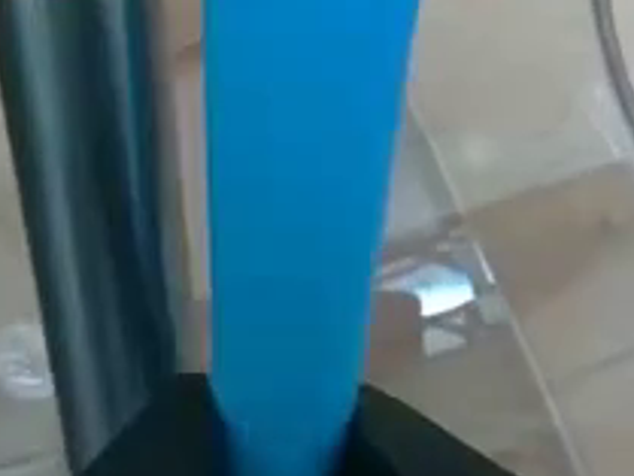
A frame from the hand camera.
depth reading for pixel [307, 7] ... 0.067 meters
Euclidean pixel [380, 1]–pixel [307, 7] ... 0.005 meters
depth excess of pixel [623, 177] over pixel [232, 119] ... 0.158 meters
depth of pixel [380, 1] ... 0.067 meters
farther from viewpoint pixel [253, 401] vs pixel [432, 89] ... pixel [432, 89]
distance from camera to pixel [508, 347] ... 0.229 meters
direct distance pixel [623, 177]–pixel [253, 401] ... 0.164 meters
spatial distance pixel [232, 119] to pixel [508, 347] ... 0.168 meters
